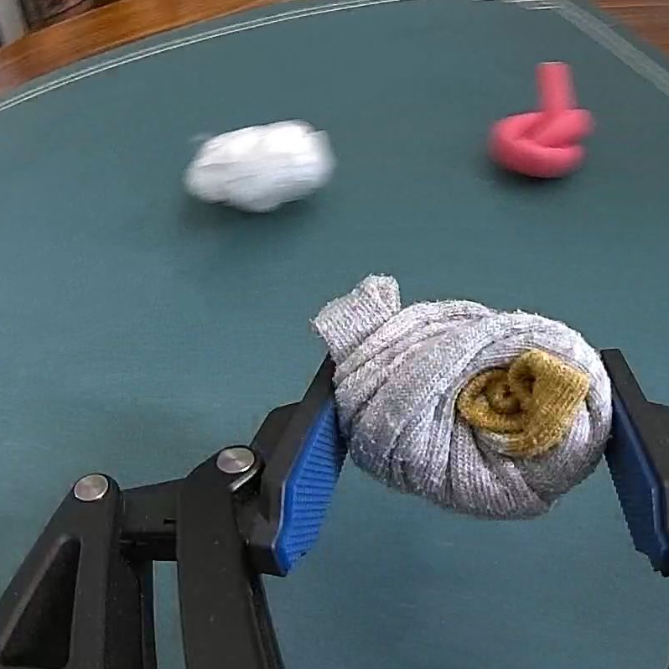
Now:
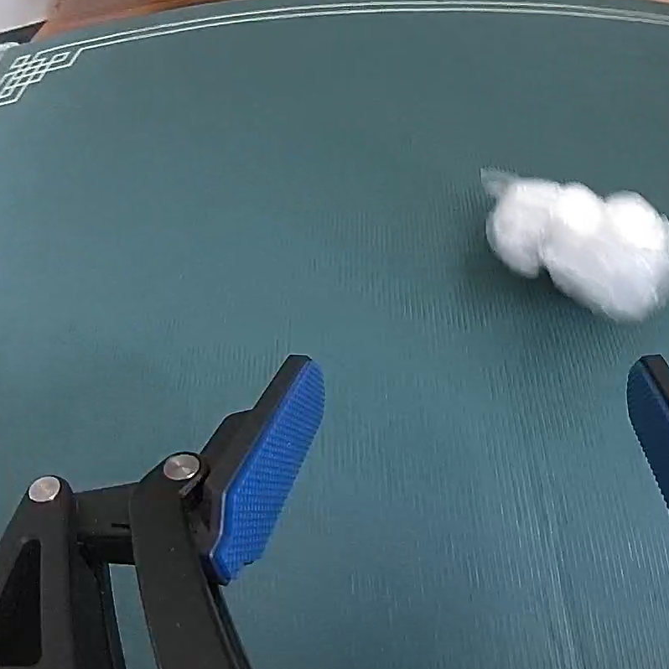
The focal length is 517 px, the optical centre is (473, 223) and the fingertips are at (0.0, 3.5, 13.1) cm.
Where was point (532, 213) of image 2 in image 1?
[212, 154]
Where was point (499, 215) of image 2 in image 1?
[192, 164]
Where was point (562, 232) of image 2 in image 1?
[231, 161]
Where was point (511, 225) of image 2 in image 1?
[199, 168]
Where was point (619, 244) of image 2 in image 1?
[266, 156]
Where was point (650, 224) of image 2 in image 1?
[300, 135]
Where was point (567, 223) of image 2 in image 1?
[233, 153]
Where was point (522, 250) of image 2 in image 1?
[210, 185]
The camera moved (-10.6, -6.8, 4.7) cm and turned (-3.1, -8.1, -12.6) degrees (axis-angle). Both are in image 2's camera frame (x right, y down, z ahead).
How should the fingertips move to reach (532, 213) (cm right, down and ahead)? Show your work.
In image 1: (212, 154)
Lens distortion: too large to triangulate
Depth ≈ 19.8 cm
Right of the camera = (x - centre x) × depth / focal length = (532 - 473) × 19.8 / 517 = 2.3 cm
Down from the camera = (y - centre y) × depth / focal length = (213 - 223) × 19.8 / 517 = -0.4 cm
From the fingertips = (right, down, depth) - fingertips = (2.3, -0.4, 19.8) - (0.0, 3.5, 13.1) = (2.3, -3.9, 6.7) cm
If I closed now, would that point be between the fingertips? no
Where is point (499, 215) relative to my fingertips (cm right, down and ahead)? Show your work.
In image 1: (192, 164)
Lens distortion: too large to triangulate
Depth ≈ 20.4 cm
Right of the camera = (x - centre x) × depth / focal length = (499 - 473) × 20.4 / 517 = 1.0 cm
Down from the camera = (y - centre y) × depth / focal length = (215 - 223) × 20.4 / 517 = -0.3 cm
From the fingertips = (right, down, depth) - fingertips = (1.0, -0.3, 20.4) - (0.0, 3.5, 13.1) = (1.0, -3.8, 7.3) cm
If I closed now, would that point be between the fingertips? no
